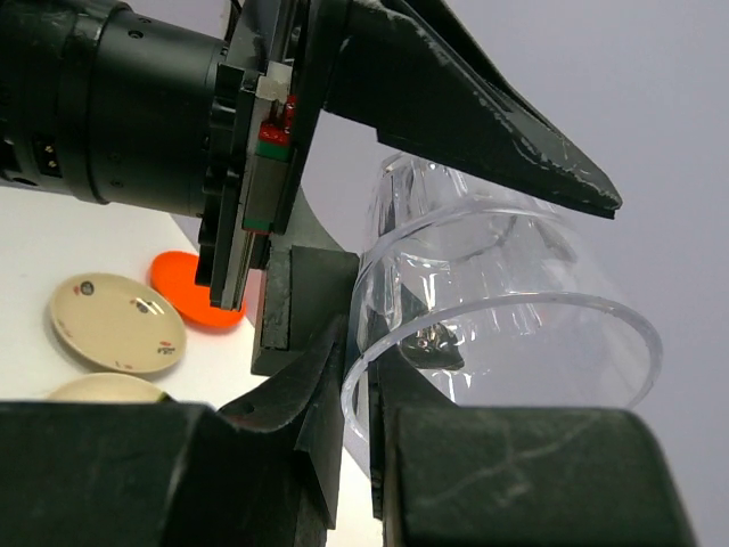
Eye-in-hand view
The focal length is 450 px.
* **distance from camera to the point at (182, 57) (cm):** 12
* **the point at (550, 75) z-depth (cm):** 49
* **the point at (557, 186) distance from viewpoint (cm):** 11
